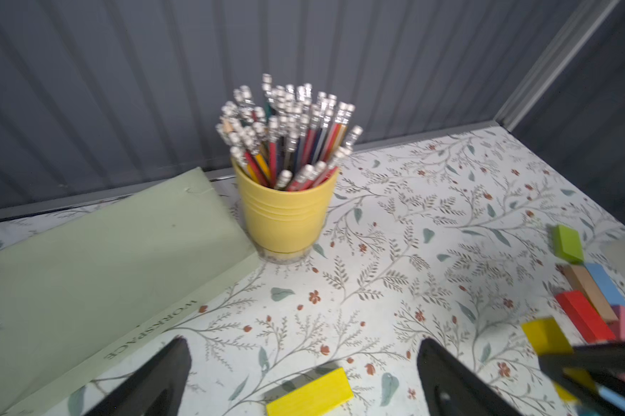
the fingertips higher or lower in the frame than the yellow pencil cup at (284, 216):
Lower
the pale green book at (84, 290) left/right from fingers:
Left: 24 cm
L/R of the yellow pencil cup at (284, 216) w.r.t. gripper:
Left
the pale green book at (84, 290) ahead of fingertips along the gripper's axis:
14 cm
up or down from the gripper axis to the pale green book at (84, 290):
Down
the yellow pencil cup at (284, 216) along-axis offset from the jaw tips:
16 cm
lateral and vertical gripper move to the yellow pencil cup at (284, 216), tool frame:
Left: 2 cm and down: 3 cm
